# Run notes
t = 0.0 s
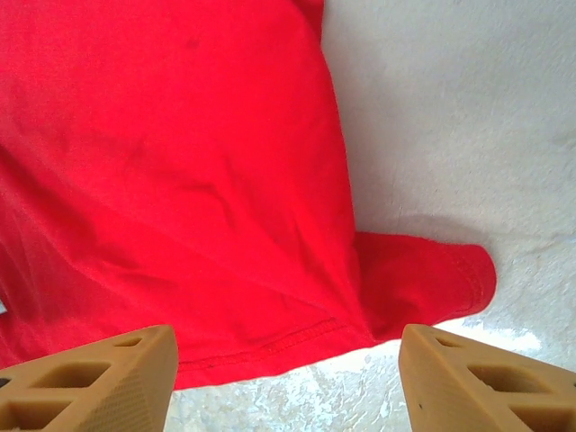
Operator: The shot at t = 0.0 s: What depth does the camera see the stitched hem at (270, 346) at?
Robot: 21.7 cm
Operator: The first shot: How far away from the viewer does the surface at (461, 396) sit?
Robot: 6.4 cm
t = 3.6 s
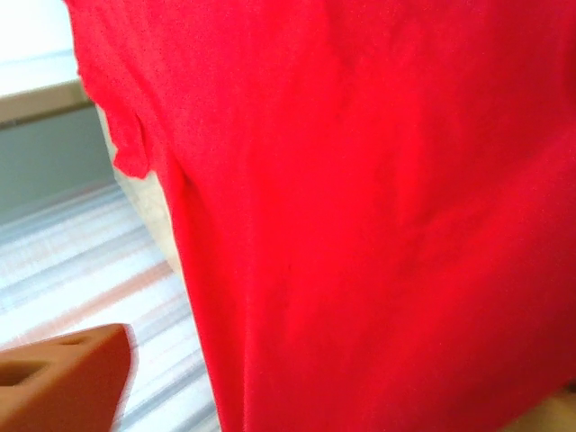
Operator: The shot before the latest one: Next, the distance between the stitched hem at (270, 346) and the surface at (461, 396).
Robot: 16.6 cm
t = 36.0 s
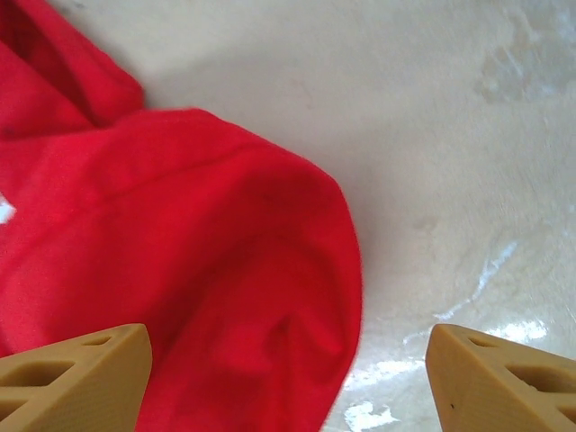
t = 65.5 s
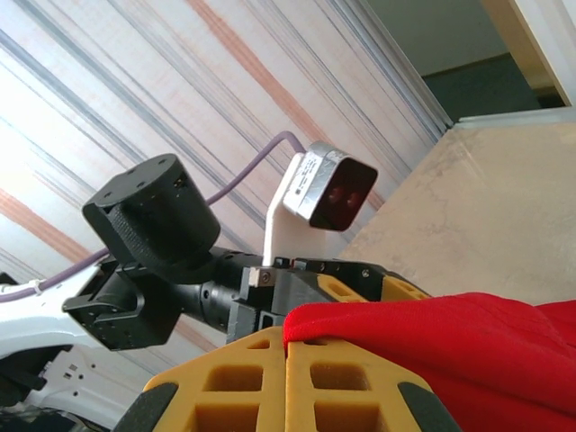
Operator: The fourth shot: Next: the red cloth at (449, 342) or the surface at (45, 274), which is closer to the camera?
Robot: the red cloth at (449, 342)
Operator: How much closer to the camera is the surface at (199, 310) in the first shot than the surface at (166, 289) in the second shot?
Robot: 52.3 cm
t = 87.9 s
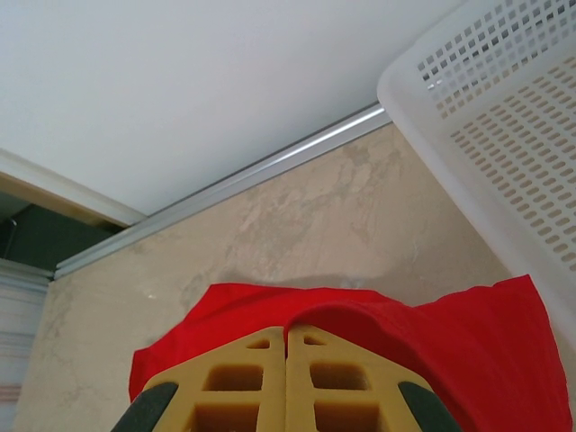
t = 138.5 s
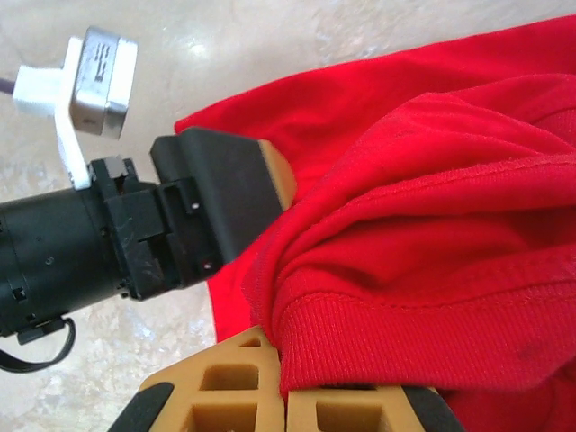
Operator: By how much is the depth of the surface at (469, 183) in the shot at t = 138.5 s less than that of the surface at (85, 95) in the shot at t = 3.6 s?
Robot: 64.9 cm
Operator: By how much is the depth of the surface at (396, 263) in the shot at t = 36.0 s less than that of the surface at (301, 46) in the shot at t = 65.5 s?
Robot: 59.8 cm
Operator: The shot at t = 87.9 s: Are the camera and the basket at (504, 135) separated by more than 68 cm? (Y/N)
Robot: N
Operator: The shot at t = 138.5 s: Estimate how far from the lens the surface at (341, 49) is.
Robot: 23.9 cm
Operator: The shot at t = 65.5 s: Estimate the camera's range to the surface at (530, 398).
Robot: 8.7 cm
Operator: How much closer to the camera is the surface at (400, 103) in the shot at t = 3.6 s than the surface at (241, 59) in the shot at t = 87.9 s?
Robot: 34.0 cm
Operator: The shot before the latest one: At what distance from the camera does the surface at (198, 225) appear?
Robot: 60.3 cm
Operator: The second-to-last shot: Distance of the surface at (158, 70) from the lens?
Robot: 47.9 cm
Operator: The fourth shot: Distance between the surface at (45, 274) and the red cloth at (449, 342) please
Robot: 81.2 cm
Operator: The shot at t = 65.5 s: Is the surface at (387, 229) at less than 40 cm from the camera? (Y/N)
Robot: N
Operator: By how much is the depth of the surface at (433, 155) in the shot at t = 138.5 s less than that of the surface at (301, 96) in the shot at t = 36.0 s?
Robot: 8.4 cm
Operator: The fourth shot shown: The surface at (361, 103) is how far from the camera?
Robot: 81.4 cm
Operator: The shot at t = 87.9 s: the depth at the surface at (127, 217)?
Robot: 80.2 cm
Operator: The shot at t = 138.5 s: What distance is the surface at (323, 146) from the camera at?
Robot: 23.2 cm
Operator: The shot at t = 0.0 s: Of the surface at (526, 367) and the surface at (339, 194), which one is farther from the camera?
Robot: the surface at (339, 194)
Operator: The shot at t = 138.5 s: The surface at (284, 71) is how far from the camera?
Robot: 25.1 cm
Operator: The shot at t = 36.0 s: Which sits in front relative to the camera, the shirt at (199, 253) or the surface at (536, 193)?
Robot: the shirt at (199, 253)
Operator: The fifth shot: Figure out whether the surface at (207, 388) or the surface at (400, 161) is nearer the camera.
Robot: the surface at (207, 388)
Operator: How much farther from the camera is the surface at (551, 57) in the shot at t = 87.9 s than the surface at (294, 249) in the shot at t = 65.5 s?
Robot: 16.7 cm
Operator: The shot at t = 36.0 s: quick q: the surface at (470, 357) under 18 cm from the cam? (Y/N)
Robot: Y
